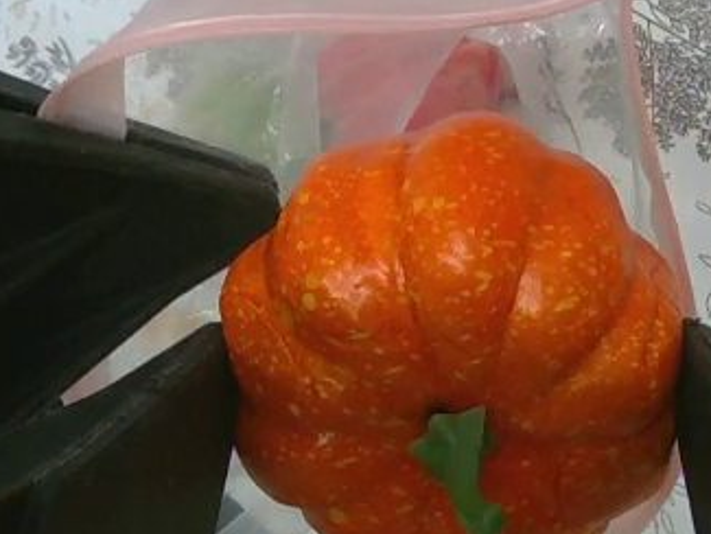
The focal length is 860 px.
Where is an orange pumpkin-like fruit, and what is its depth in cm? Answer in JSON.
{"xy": [453, 320], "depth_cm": 11.8}
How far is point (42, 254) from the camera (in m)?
0.150
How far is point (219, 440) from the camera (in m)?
0.130
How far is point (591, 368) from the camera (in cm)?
12.5
